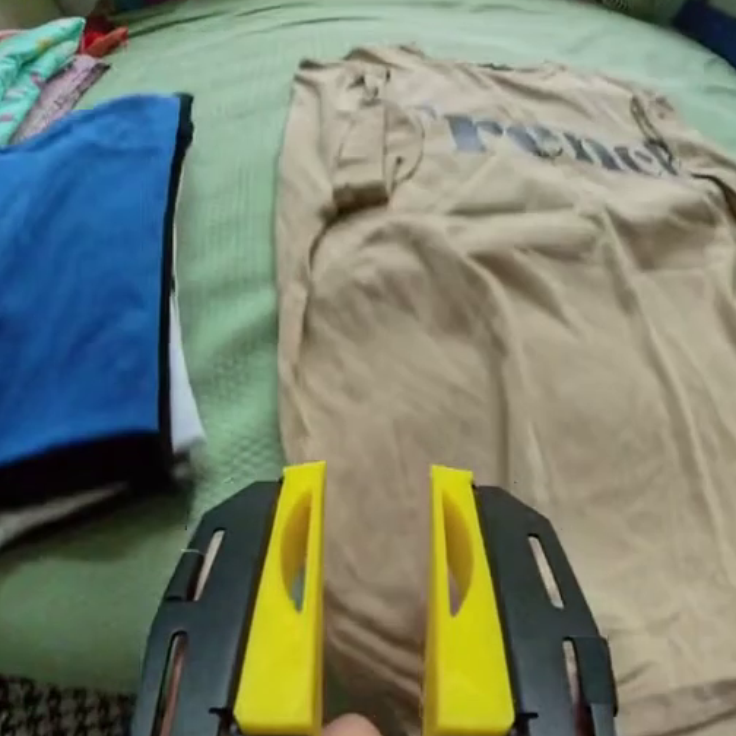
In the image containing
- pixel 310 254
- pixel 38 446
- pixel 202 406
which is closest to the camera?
pixel 38 446

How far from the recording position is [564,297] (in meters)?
0.271

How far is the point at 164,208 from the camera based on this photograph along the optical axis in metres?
0.257

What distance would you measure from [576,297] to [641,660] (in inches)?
9.51

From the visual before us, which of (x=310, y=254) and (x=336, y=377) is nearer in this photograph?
(x=336, y=377)

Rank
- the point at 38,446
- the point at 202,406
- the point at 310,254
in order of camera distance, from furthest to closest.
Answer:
1. the point at 310,254
2. the point at 202,406
3. the point at 38,446

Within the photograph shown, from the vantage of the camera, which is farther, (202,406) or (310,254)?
(310,254)

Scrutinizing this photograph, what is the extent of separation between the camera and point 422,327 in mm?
257

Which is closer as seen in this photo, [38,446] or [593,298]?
[38,446]

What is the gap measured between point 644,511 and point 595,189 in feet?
0.933

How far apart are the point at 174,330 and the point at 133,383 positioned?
0.055 meters

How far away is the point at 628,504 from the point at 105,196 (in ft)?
1.288

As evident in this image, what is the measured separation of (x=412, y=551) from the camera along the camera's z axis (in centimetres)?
19.7

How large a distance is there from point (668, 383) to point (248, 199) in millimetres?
339

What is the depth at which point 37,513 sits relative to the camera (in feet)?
0.655

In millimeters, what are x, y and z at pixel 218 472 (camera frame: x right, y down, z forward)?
(-89, 58, 228)

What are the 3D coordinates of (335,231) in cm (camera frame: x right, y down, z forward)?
(-2.3, -9.9, 29.4)

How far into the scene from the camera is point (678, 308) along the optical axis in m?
0.277

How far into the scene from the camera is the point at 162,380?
218 millimetres

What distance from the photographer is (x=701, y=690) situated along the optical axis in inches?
5.49

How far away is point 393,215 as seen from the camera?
0.301 m

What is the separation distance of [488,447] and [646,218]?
0.848 ft

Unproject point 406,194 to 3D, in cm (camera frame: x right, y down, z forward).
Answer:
(2.9, -13.7, 31.6)
